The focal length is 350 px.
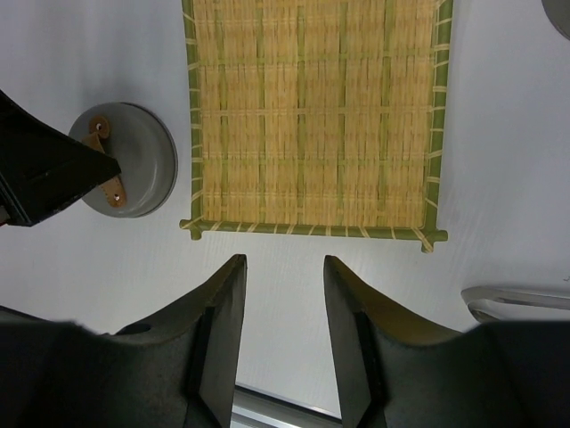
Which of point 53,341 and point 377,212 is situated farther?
point 377,212

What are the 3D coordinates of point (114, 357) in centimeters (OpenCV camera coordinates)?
(-2.1, 1.7, 4.2)

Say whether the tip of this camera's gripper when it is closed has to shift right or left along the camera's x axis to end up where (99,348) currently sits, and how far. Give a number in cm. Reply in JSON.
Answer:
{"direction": "left", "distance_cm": 2.0}

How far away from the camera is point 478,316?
0.965 ft

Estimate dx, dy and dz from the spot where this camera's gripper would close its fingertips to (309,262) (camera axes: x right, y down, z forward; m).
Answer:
(0.021, 0.021, 0.170)

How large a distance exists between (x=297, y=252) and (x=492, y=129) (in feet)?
0.618

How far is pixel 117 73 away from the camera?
324 mm

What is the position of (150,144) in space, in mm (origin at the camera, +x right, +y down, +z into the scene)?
(-123, -65, 310)

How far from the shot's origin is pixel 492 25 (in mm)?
258

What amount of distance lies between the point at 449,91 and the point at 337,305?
9.20 inches

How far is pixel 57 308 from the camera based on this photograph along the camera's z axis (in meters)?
0.388

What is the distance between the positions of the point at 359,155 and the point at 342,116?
35mm

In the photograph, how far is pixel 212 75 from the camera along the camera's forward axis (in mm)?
299

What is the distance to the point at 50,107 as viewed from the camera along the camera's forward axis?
34.4 centimetres

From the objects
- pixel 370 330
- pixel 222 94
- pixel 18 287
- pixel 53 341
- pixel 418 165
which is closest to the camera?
pixel 53 341

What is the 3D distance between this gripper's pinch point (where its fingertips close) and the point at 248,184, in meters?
0.173

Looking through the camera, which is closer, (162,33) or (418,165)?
(418,165)

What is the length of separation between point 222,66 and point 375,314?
0.896ft

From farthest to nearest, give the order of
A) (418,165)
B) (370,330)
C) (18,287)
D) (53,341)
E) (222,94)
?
1. (18,287)
2. (222,94)
3. (418,165)
4. (370,330)
5. (53,341)

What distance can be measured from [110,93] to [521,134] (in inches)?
14.12

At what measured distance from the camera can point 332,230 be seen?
30.0 centimetres

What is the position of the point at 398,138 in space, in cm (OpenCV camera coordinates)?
(8.9, -6.4, 28.0)

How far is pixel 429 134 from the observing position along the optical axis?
0.894 ft

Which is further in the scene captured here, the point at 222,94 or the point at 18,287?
the point at 18,287

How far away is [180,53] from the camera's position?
309mm

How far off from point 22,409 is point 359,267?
0.968 ft

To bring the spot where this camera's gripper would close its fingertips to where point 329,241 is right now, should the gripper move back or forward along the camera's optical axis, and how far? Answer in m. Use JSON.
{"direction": "forward", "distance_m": 0.162}
